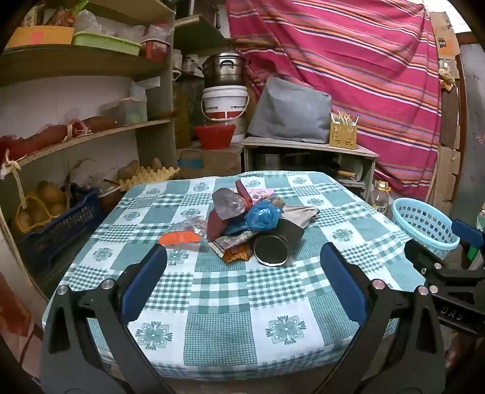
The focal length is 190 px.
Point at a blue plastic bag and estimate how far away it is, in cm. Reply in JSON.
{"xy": [263, 216], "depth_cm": 24.3}
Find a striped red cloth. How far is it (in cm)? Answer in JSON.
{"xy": [342, 56], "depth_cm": 90.6}
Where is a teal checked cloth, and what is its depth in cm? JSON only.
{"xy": [214, 319], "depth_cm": 19.0}
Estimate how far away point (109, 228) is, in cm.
35.6
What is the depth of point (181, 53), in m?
1.038
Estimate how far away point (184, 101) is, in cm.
100.8
